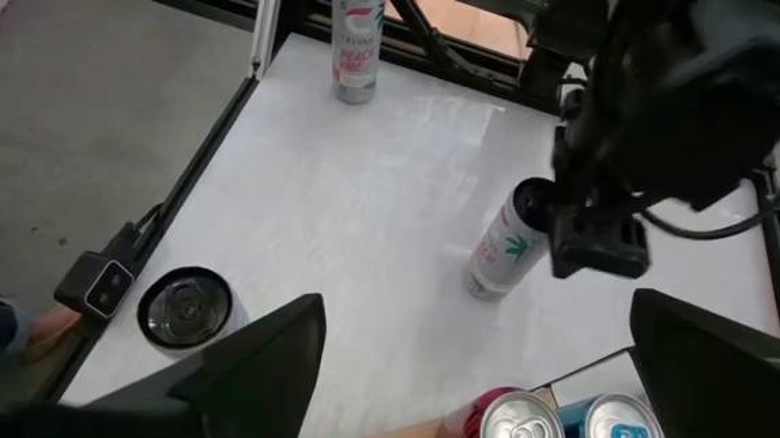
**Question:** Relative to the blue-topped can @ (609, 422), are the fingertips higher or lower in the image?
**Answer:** higher

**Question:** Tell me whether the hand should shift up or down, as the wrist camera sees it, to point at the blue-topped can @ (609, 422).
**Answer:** down

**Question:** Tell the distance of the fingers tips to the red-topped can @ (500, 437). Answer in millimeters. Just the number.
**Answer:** 187

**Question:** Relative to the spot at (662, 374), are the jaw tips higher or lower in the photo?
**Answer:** higher

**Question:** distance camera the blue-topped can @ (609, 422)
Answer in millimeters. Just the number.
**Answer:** 272

